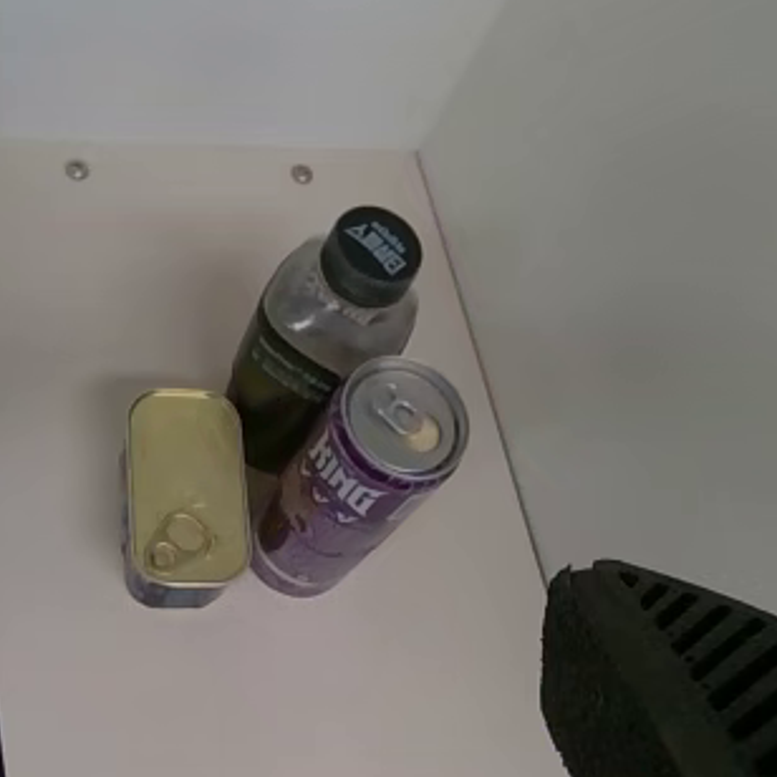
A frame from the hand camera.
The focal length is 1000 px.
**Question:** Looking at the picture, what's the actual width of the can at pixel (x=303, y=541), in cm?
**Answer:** 5.2 cm.

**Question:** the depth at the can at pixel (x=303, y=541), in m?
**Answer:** 0.457 m.

